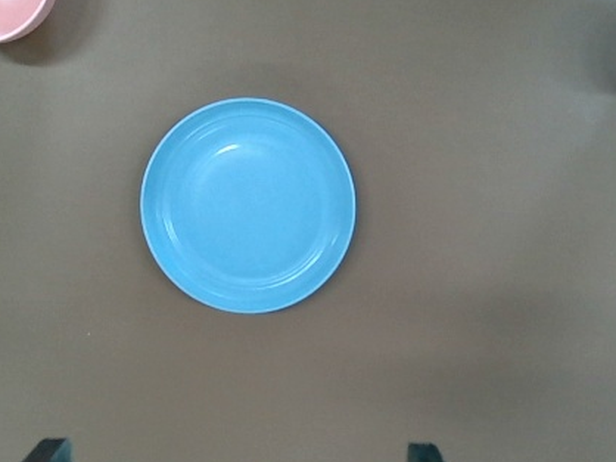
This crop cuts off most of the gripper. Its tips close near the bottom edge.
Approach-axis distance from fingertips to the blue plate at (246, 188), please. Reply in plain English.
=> Along the tool axis, the blue plate at (246, 188) sits beyond the tool tip by 39.2cm.
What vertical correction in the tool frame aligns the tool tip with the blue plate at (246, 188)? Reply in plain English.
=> In the wrist view, the vertical jog that puts the tool tip in line with the blue plate at (246, 188) is 7.3cm up.
